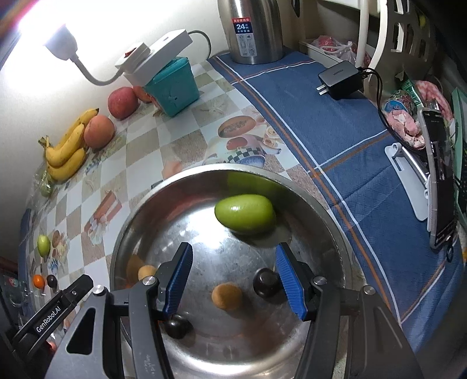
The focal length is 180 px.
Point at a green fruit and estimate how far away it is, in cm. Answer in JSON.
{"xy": [244, 213], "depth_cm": 15.2}
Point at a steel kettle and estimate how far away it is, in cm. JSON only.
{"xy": [260, 47], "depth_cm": 27.0}
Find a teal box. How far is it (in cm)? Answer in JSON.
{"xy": [174, 88], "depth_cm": 23.4}
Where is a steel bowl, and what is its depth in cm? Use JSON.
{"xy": [258, 340], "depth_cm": 13.4}
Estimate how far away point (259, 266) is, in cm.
16.3
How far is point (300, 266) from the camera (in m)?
0.09
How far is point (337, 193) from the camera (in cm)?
17.2
